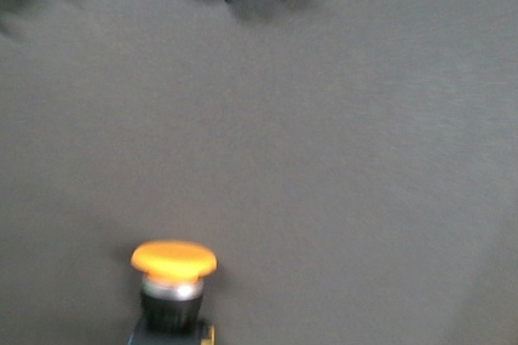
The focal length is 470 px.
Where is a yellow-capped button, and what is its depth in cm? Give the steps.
Position in the image: (170, 262)
Opposite edges: (131, 261), (216, 261)
Apparent size = 216 − 131 = 85 px
True size ≈ 4.0 cm
Distance = focal length × true size / apparent size = 470 × 4.0 / 85 = 22.1 cm
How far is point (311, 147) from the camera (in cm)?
23.2
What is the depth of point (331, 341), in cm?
24.2
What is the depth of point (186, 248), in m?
0.234
